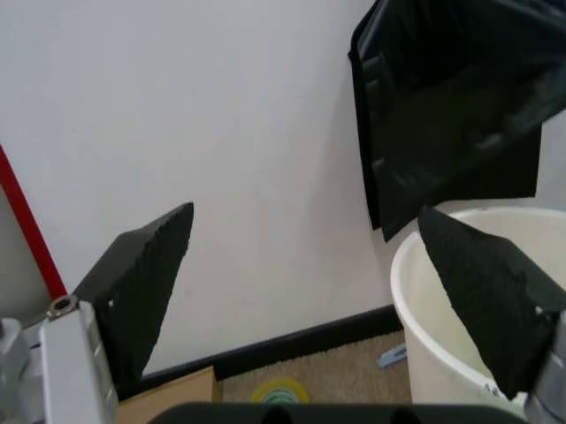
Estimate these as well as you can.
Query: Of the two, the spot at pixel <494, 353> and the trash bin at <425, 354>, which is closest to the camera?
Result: The spot at pixel <494, 353> is closer to the camera.
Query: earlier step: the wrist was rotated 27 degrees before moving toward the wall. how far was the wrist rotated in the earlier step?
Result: it was rotated 27 degrees.
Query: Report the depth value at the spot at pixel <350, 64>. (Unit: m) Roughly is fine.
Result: 0.49 metres from the camera.
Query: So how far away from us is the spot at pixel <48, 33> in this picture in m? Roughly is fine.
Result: I'd estimate 0.45 metres.
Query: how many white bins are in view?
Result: just one
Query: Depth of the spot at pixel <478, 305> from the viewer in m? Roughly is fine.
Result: Close to 0.09 metres.
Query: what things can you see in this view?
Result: i can see a white bin, a black plastic bag, a yellow roll that looks like tape, a bit of cardboard and a small pale blue item on the floor.
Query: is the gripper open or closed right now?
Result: the gripper is open, with a wide gap between its fingers.
